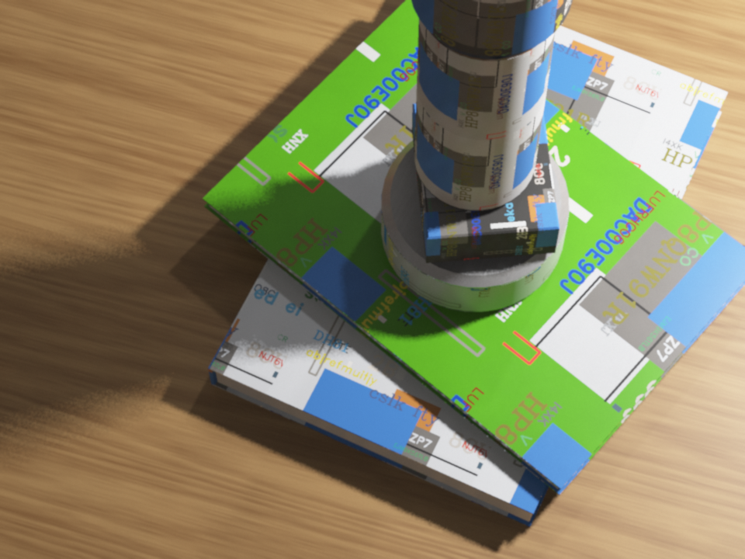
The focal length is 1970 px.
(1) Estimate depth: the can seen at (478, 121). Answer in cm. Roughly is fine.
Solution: 78 cm
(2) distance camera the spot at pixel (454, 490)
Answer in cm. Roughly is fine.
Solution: 90 cm
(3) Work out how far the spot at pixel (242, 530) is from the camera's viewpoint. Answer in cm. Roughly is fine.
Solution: 89 cm
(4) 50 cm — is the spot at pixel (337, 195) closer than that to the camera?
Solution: No
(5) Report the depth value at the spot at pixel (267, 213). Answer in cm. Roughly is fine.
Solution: 92 cm
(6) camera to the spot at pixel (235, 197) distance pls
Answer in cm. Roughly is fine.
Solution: 93 cm
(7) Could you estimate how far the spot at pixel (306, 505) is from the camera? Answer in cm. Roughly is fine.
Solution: 89 cm
